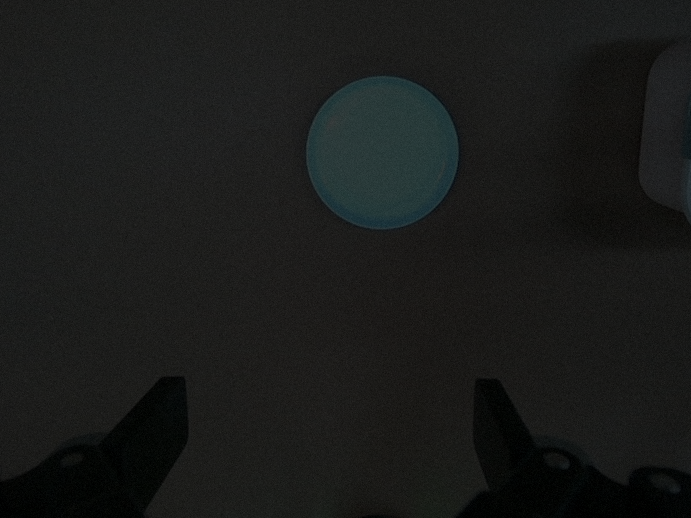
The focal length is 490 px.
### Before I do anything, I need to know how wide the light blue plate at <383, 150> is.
Approximately 186 millimeters.

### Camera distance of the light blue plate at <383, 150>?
The camera is 609 millimeters from the light blue plate at <383, 150>.

